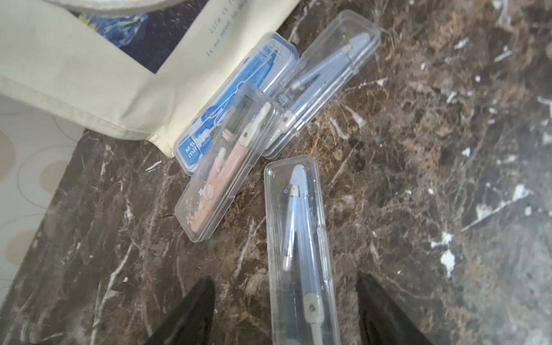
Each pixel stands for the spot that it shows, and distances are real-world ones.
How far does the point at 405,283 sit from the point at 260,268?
106mm

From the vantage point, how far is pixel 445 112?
0.488 ft

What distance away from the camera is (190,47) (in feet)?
0.620

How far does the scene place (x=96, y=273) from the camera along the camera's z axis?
267mm

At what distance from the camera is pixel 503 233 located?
124 mm

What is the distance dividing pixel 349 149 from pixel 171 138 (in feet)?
0.635

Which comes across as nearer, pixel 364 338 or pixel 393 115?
pixel 364 338

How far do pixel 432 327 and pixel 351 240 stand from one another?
6.4 cm

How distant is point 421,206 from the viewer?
0.143 meters

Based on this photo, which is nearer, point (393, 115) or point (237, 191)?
point (393, 115)

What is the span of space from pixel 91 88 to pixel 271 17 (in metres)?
0.171

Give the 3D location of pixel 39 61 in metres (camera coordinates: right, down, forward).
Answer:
(-0.149, -0.066, 0.141)

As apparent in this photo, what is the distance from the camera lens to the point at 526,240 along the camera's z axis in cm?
11.9

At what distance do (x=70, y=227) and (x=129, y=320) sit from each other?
0.168 m

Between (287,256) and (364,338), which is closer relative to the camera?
(364,338)

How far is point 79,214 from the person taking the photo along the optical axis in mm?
307

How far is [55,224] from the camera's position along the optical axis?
32.8cm

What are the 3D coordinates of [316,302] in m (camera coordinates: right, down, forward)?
(0.030, 0.088, 0.159)

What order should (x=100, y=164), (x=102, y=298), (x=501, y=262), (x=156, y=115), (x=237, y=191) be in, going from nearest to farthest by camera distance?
(x=501, y=262), (x=237, y=191), (x=156, y=115), (x=102, y=298), (x=100, y=164)

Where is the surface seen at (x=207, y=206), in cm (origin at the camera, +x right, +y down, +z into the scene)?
(-6.0, 2.8, 19.5)

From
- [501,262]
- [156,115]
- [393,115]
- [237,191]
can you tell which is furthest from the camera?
[156,115]

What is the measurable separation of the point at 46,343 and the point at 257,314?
289 millimetres

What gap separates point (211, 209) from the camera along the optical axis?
0.631ft
